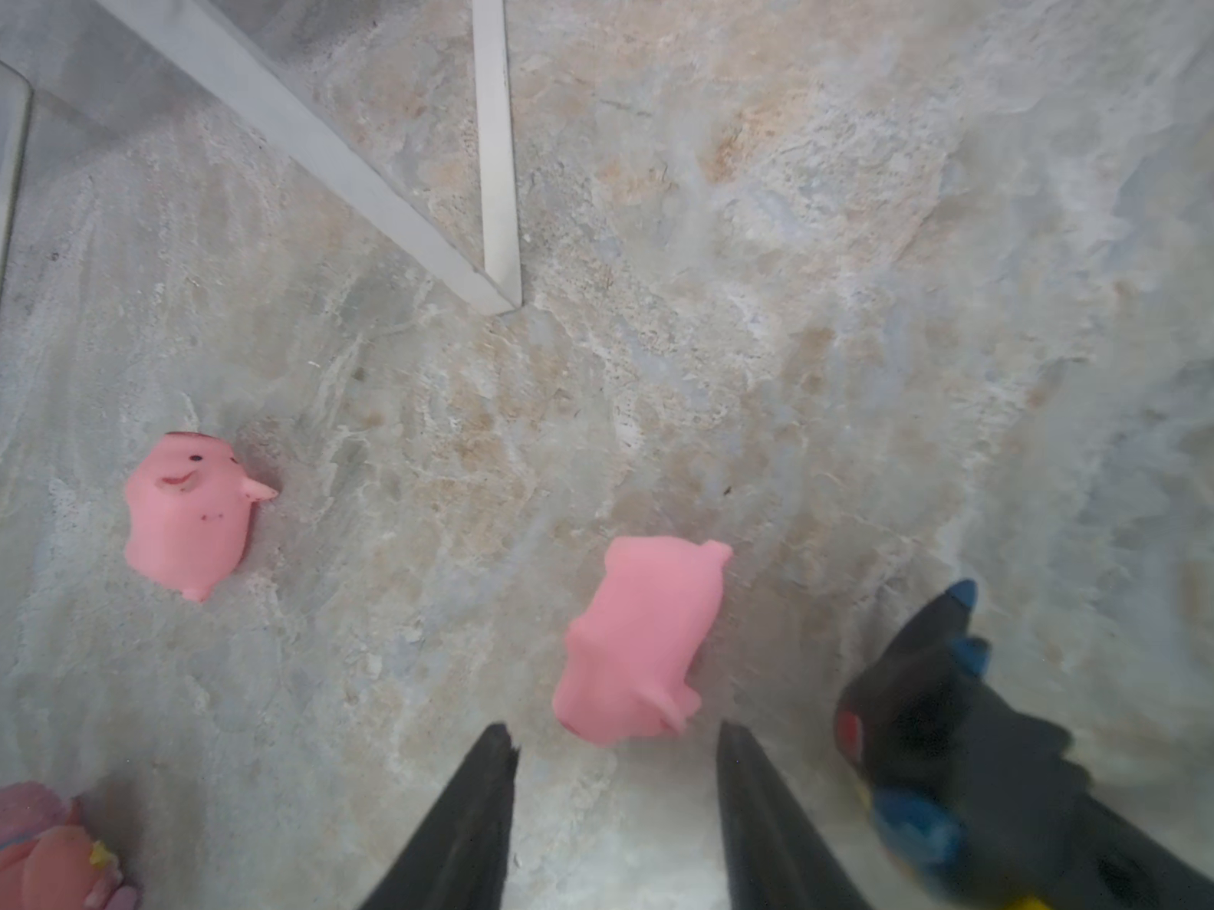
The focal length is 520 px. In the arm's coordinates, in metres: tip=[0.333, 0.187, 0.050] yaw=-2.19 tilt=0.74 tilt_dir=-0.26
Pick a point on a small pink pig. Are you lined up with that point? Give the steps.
Small pink pig: pixel (191, 490)
Spot straight below the gripper: (642, 737)
Offset right in the image ≈ -0.143 m
Offset up in the image ≈ 0.054 m
Image right, in the arm's axes = (cos(yaw), sin(yaw)) = (cos(-2.19), sin(-2.19)) = (-0.580, -0.814)
Image up, in the arm's axes = (-sin(yaw), cos(yaw)) = (0.814, -0.580)
Move = offset right × image right + offset up × image up = -0.143 × (-0.580, -0.814) + 0.054 × (0.814, -0.580) = (0.127, 0.085) m
New position = tip + move = (0.333, 0.187) + (0.127, 0.085) = (0.460, 0.272) m
Distance to move = √(0.127² + 0.085²) = 0.153 m
Lined up (within 0.02 m)? 0.153 ≥ 0.02, so no
